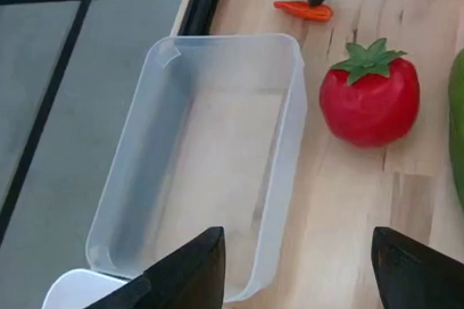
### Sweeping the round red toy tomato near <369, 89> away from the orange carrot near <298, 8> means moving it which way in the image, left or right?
right

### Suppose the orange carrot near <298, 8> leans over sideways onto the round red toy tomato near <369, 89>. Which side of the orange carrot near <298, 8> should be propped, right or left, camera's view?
right

